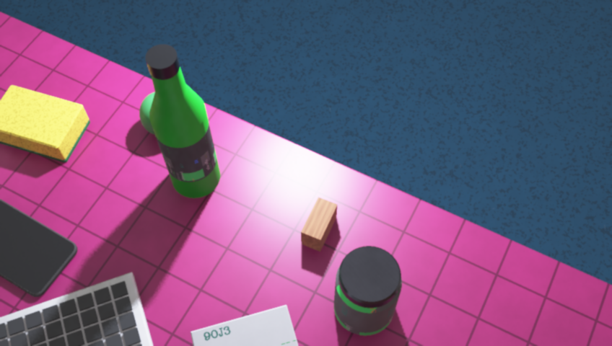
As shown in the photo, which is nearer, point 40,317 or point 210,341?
point 210,341

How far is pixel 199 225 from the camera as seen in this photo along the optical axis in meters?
0.831

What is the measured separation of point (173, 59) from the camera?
0.663 m

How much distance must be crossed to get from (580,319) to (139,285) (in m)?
0.493

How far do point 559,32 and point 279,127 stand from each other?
0.861 meters

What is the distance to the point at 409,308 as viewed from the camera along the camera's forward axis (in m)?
0.778

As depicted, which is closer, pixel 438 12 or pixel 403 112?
pixel 403 112

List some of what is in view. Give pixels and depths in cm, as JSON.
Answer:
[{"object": "sponge", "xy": [41, 123], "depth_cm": 86.1}, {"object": "block", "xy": [319, 224], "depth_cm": 79.4}]

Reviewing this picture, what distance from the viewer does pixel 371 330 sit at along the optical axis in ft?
2.438

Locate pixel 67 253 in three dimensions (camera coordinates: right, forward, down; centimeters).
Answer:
(-27.5, 80.6, 9.3)

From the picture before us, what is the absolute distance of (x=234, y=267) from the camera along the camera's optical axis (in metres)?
0.804

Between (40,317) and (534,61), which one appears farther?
(534,61)

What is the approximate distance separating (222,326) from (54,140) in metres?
0.405

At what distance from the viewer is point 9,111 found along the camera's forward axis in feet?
2.856

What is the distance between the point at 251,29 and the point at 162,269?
1.330 meters

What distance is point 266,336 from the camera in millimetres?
558

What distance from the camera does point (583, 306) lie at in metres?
0.777

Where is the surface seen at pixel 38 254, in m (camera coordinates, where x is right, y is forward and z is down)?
(-0.308, 0.805, 0.094)
